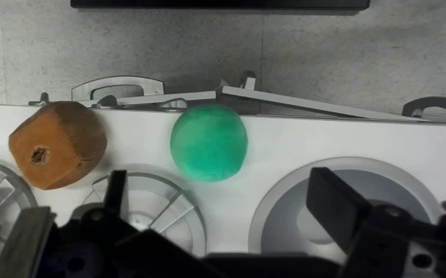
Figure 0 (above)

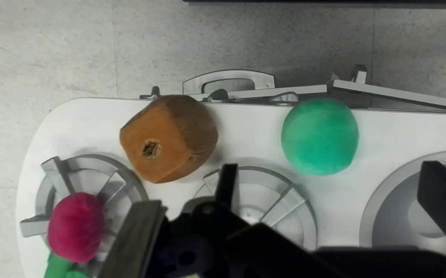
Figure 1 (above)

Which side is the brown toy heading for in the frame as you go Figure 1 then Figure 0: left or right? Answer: Left.
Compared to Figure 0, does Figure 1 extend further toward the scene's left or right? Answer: Left.
